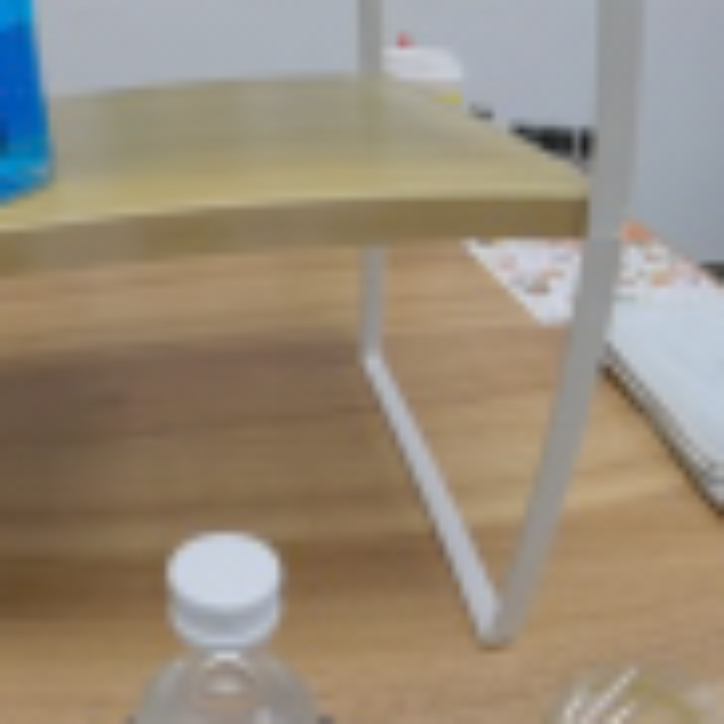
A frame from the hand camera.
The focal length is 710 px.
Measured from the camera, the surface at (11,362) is 38.1 cm away.
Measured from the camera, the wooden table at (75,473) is 29.8 cm away.
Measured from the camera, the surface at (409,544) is 27.3 cm away.
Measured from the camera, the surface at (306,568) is 25.9 cm away.
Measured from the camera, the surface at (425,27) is 184.8 cm away.
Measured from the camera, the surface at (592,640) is 23.3 cm away.
